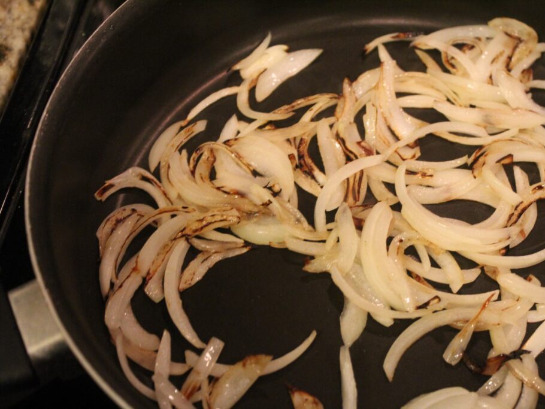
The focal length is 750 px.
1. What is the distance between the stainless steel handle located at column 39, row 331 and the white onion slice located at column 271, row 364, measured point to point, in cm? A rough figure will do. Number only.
10
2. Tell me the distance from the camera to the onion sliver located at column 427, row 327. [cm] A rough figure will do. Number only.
34
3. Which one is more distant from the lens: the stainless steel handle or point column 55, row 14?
point column 55, row 14
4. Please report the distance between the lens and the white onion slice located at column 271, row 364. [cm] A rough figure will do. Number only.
34
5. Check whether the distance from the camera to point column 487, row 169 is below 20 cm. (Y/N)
N
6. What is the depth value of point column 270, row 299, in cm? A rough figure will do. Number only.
35
